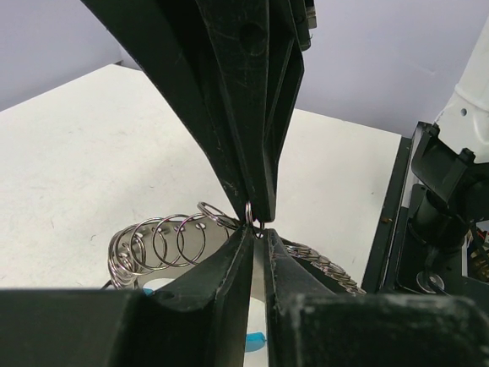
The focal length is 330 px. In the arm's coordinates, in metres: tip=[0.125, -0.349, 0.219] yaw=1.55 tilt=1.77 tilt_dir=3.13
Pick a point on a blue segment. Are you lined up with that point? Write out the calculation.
Blue segment: pixel (256, 340)
Spot straight below the gripper: (257, 233)
Gap right in the image ≈ 0.004 m
Gap up in the image ≈ 0.047 m, ignoring height (the point only appears below the landing spot because of the viewpoint)
Image right, in the arm's axes = (cos(yaw), sin(yaw)) = (cos(1.55), sin(1.55)) = (0.021, 1.000)
Image up, in the arm's axes = (-sin(yaw), cos(yaw)) = (-1.000, 0.021)
Move = gap right × image right + gap up × image up = 0.004 × (0.021, 1.000) + 0.047 × (-1.000, 0.021) = (-0.047, 0.005) m
Target = tip + move = (0.125, -0.349) + (-0.047, 0.005) = (0.078, -0.344) m
Length of the move = √((-0.047)² + 0.005²) = 0.047 m
Lined up (within 0.02 m)? 0.047 ≥ 0.02, so no
